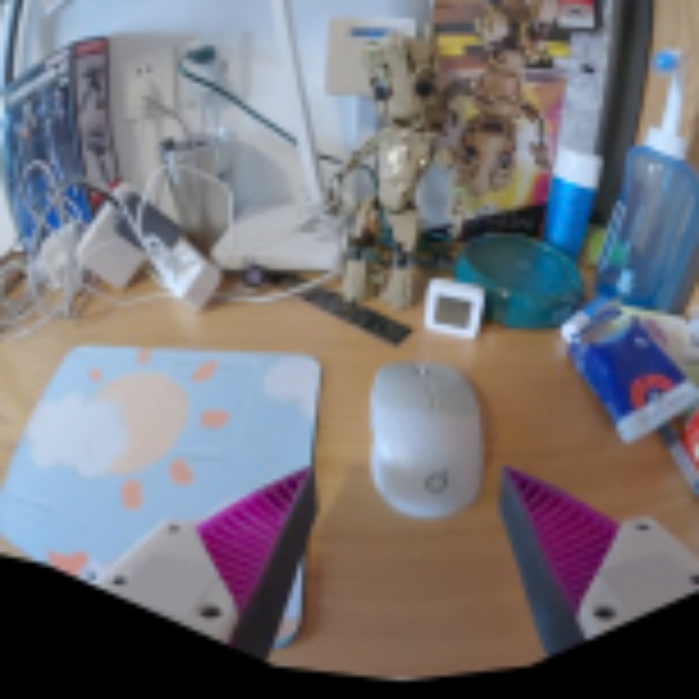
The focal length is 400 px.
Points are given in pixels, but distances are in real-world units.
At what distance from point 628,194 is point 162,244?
0.431m

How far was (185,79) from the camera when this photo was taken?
36.5cm

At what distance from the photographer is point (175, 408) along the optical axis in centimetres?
26.8

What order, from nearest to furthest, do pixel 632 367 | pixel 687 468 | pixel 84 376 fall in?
1. pixel 687 468
2. pixel 632 367
3. pixel 84 376

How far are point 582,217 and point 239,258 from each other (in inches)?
13.44

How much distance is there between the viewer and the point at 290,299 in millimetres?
363

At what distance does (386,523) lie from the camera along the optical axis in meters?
0.204

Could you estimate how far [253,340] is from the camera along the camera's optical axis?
0.323 metres

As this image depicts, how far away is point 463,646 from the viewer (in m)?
0.146

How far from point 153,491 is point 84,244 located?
0.273 m

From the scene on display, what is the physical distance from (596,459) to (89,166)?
0.602 meters

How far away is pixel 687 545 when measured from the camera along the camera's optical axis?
15.3 centimetres

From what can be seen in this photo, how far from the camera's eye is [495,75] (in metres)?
0.294

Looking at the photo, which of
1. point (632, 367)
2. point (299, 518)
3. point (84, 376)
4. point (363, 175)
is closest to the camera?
point (299, 518)

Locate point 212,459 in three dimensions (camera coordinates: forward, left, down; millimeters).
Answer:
(237, 88, 70)

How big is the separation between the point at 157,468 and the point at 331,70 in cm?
37.7

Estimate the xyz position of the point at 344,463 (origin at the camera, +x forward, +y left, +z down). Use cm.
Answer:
(23.6, 0.4, 6.9)

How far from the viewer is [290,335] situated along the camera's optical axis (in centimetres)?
32.6

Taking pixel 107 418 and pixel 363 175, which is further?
pixel 363 175

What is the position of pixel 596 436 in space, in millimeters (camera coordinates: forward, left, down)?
(231, -165, 63)

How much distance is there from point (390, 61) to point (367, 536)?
339mm

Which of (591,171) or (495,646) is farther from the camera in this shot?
(591,171)

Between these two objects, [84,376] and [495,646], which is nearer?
[495,646]
